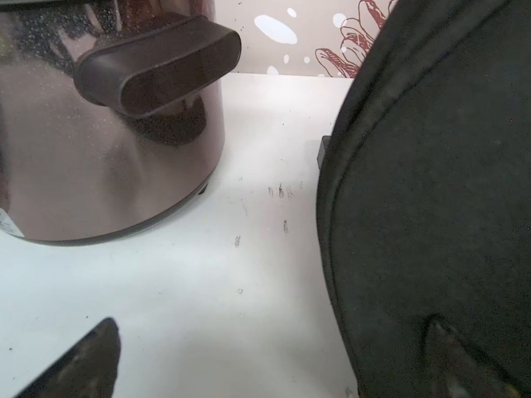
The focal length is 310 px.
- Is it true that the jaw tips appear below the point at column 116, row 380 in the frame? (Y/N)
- N.
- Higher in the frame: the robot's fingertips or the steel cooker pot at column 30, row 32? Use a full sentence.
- In the frame, the steel cooker pot at column 30, row 32 appears higher than the robot's fingertips.
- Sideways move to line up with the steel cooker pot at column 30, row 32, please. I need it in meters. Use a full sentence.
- Compared with the fingertips, the steel cooker pot at column 30, row 32 sits off to the side by 0.094 meters left.
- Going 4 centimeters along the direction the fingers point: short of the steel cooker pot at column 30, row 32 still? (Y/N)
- Y
